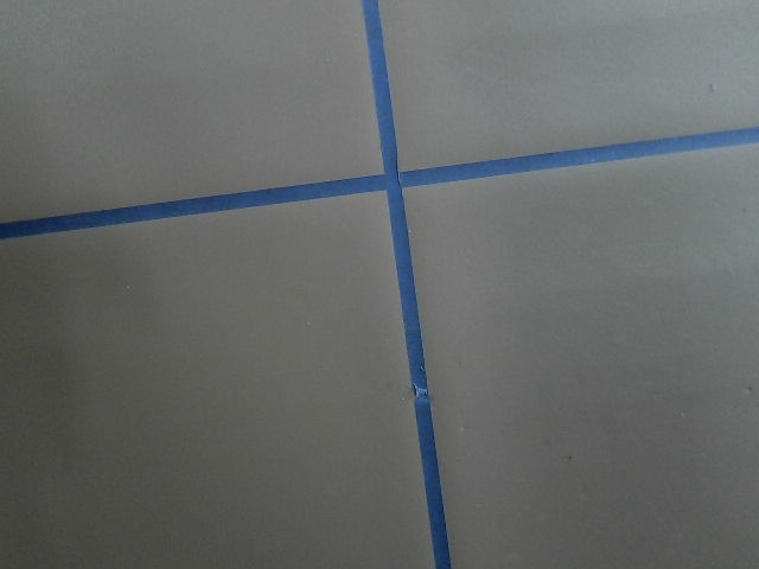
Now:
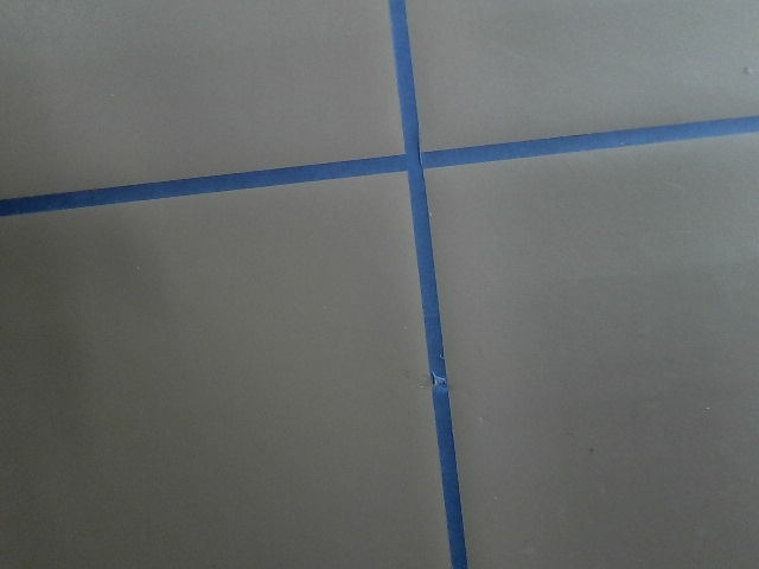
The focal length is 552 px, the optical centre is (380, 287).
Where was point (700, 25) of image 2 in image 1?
[666, 45]
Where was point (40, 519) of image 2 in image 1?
[36, 532]
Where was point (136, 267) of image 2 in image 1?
[127, 286]
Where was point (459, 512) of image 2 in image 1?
[442, 520]
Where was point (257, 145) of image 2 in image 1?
[242, 167]
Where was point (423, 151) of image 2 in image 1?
[402, 171]
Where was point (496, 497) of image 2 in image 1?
[478, 504]
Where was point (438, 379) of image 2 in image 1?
[419, 391]
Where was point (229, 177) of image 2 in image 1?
[215, 198]
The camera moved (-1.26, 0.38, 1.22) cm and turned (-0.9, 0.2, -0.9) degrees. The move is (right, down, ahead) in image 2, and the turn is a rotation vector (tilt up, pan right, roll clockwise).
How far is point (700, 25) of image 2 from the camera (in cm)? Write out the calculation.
Match in image 1: (666, 45)
Lens distortion: small
Corrected for the turn = (666, 45) rotated by (0.9, -0.2, 0.9) degrees = (669, 40)
Shift in x = 669 − 700 = -31 px
Pixels from centre = 669 − 380 = 289 px
Depth = (focal length × move right − pixels from centre × move ahead) / shift = (552 × (-1.26) − 289 × 1.22) / (-31) = (-695.52 − 352.58) / (-31) = -1048.1 / (-31) = 33.8 cm
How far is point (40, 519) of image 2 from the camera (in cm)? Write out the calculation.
Match in image 1: (36, 532)
Lens distortion: small
Corrected for the turn = (36, 532) rotated by (0.9, -0.2, 0.9) degrees = (32, 517)
Shift in x = 32 − 40 = -8 px, too small to triangulate
Depth by eye ≈ 33.8 cm
